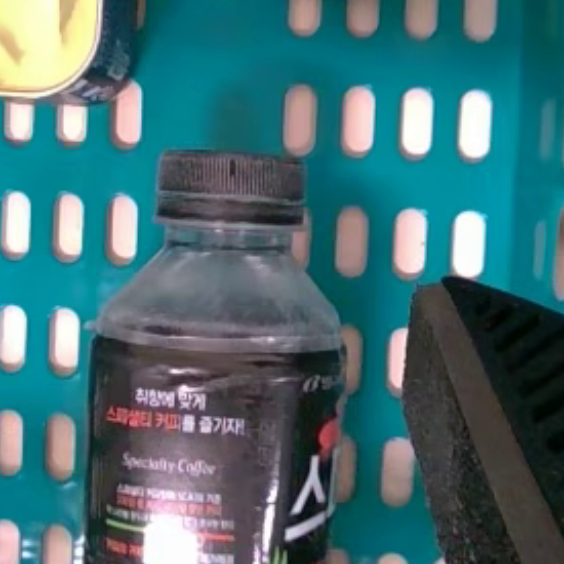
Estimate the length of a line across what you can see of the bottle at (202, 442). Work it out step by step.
Physical span ≈ 6.1 cm
Edges: (88, 440), (336, 446)
Span in pixels = √((336 - 88)² + (446 - 440)²) = 248 px
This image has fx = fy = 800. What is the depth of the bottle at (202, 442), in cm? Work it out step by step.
Depth = focal length × physical span / span in pixels = 800 × 6.1 / 248 = 19.7 cm
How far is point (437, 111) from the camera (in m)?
0.248
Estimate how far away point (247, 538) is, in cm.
18.8
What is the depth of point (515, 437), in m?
0.086
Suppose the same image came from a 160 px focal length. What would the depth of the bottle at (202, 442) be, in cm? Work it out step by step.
Depth = focal length × physical span / span in pixels = 160 × 6.1 / 248 = 3.9 cm
